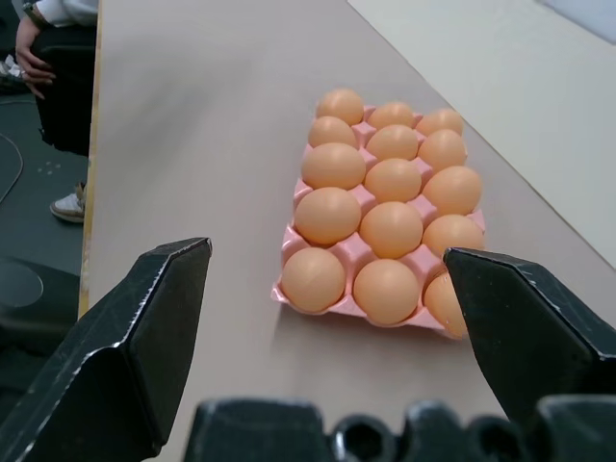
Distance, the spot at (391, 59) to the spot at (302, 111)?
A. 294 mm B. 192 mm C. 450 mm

B

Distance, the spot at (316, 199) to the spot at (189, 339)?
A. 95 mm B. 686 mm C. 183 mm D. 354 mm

C

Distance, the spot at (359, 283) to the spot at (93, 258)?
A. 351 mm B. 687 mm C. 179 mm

C

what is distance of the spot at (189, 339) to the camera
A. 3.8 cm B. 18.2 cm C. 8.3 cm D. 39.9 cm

C

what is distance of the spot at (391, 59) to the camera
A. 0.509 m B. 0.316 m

A

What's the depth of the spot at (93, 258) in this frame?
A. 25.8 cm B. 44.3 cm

A

